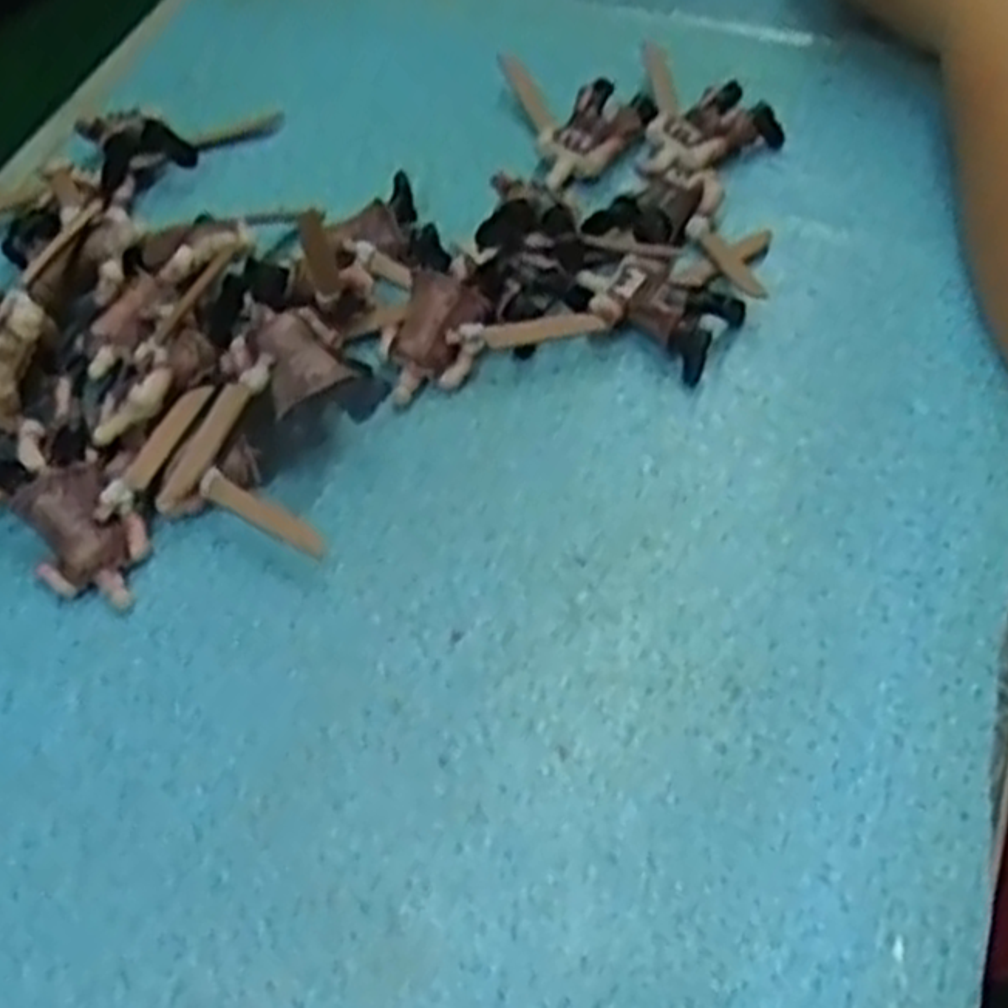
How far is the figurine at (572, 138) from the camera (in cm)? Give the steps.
Endpoints: (521, 109), (656, 109)
Real span ~ 5.6 cm
Apparent span = 656 - 521 = 135 px
Focal length ~ 1210 px
Depth = focal length * real span / apparent span = 1210 * 5.6 / 135 = 50.2 cm
